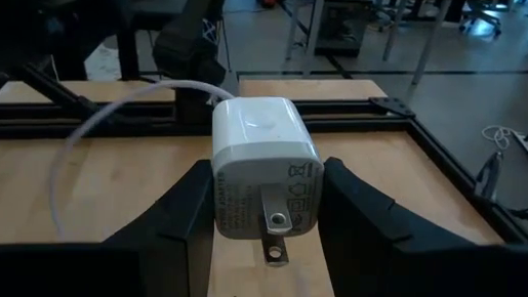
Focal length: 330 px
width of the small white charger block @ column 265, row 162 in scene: 0.031 m
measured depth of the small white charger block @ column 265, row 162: 0.090 m
